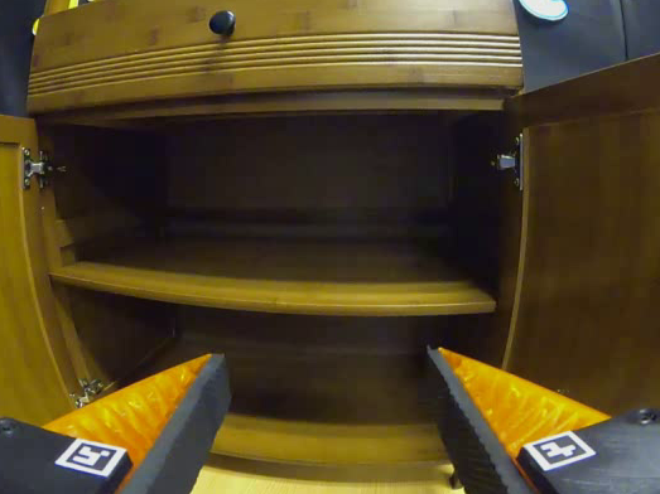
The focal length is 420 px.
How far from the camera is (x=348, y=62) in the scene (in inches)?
12.89

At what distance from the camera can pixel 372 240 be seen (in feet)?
2.44

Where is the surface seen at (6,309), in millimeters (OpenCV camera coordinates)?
(-358, 102, 348)

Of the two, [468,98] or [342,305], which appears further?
[342,305]

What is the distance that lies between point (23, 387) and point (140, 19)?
0.50 metres

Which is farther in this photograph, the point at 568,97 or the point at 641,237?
the point at 568,97

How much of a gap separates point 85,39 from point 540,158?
1.607 feet

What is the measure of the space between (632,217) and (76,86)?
0.52 meters

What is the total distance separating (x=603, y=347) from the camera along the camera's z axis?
0.22 metres

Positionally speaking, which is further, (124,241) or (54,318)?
(124,241)

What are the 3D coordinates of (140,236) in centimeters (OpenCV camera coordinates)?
(-33.6, -1.1, 66.9)

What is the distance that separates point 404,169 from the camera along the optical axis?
29.38 inches

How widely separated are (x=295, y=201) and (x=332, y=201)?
70mm

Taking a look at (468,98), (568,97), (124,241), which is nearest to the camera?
(568,97)

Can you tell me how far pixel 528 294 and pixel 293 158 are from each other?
54.0 cm

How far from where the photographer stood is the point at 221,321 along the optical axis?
0.82 metres

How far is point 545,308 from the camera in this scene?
0.31 metres

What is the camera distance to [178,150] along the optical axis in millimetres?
752

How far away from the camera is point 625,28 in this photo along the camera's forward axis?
2.645 ft

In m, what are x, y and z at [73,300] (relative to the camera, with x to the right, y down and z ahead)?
(-0.344, 0.099, 0.472)

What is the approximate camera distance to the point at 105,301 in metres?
0.55

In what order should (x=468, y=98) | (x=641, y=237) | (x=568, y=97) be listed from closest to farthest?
(x=641, y=237) → (x=568, y=97) → (x=468, y=98)

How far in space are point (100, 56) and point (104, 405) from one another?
0.41 metres
